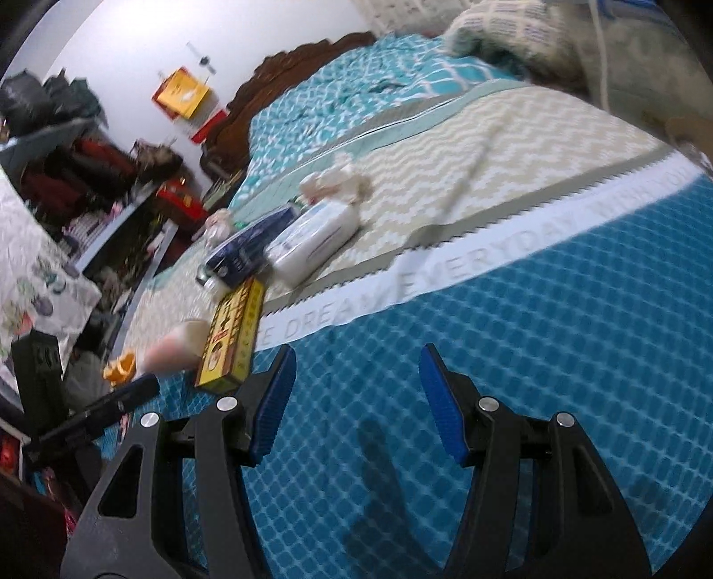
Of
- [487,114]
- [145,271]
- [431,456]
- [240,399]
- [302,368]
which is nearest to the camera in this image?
[240,399]

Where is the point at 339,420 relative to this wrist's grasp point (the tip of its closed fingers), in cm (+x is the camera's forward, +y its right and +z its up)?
(2.4, -1.1, -4.5)

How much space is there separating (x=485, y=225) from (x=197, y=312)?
39.8 centimetres

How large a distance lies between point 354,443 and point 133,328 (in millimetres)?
814

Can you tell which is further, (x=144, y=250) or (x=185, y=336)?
(x=144, y=250)

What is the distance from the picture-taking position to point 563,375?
0.102 meters

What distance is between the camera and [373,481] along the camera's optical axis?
12.0 centimetres

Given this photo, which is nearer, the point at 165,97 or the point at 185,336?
the point at 185,336

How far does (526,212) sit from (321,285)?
18.4cm

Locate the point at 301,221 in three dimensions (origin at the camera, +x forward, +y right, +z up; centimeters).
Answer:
(28.3, -5.8, 6.9)

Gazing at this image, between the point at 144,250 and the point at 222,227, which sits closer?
the point at 222,227

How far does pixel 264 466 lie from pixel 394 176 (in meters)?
0.335

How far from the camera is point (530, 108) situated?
26.3 centimetres

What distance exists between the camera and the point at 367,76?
1257mm

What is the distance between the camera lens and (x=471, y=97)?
367 mm

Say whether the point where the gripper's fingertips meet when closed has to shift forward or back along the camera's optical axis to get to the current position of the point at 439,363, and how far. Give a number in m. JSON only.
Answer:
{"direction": "back", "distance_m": 0.031}

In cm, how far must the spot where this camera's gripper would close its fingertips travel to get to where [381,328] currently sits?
5.7

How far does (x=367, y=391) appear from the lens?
0.517 ft

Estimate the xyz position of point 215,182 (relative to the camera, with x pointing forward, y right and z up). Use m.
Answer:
(1.967, -1.168, 0.866)

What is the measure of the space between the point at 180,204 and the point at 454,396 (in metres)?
2.238

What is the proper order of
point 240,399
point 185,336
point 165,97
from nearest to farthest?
point 240,399 < point 185,336 < point 165,97

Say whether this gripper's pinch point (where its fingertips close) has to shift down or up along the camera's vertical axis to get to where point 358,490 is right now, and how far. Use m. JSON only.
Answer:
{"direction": "down", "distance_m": 0.074}

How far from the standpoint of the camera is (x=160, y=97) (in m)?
1.406

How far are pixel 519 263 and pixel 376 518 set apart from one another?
172 millimetres

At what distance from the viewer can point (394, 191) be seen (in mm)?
296

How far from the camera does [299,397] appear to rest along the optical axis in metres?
0.179

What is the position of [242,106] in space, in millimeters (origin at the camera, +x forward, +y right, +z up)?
(1728, -910, 1442)
